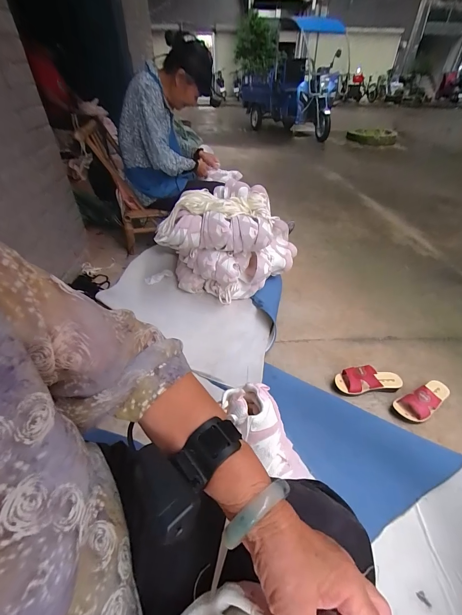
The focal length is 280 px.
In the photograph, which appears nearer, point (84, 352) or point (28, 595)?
point (28, 595)

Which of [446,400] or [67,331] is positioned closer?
[67,331]

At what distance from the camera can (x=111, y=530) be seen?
26.0 cm

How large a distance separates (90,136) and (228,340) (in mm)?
1110

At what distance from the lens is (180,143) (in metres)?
1.461

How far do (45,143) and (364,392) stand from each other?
59.70 inches

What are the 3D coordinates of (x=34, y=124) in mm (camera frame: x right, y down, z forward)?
(-733, -686, 1055)

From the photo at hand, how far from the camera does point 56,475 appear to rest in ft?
0.627

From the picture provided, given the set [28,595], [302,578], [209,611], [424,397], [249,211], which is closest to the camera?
[28,595]

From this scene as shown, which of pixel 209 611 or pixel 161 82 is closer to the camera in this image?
pixel 209 611

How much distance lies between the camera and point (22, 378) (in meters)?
0.169

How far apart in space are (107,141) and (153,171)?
0.447 meters

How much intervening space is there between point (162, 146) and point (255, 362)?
97.7cm

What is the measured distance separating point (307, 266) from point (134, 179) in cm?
98.3

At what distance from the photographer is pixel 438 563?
0.623 meters

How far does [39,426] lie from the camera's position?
17.8 cm

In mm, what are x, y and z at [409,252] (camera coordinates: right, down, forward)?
(1050, -327, 1660)

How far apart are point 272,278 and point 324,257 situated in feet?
1.799

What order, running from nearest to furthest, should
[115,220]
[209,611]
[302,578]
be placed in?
[302,578], [209,611], [115,220]

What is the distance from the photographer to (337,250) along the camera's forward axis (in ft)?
5.648

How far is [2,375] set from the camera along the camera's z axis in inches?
6.36

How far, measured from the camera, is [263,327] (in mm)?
1098

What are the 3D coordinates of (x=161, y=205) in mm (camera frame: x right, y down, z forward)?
(-340, -504, 1386)
